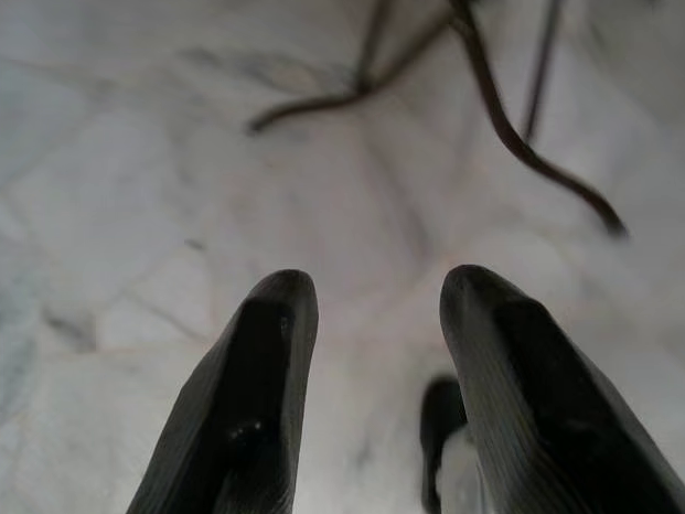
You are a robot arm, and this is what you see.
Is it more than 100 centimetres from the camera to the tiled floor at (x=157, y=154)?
No
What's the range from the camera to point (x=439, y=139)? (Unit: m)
0.803 metres
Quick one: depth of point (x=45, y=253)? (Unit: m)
0.817 metres
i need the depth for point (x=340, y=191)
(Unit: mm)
798 millimetres
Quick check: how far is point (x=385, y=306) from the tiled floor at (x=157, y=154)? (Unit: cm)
50.3 centimetres
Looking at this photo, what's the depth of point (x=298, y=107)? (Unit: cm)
82.7 centimetres
